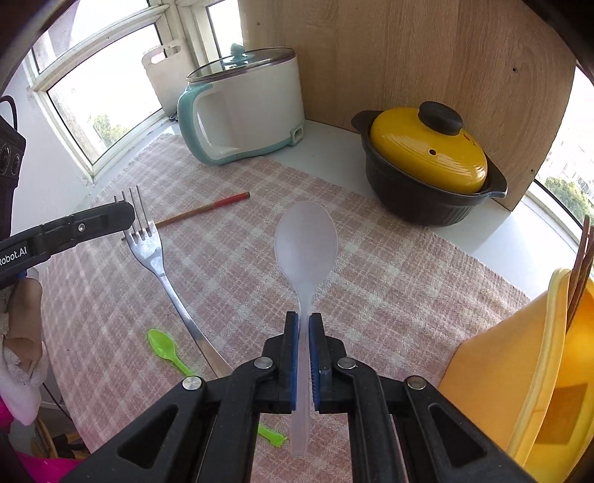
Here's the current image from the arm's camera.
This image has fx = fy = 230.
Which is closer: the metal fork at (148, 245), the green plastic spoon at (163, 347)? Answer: metal fork
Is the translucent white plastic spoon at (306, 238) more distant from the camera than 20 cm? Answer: Nope.
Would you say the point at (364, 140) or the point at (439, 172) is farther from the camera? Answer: point at (364, 140)
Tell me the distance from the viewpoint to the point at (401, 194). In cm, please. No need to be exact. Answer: 20
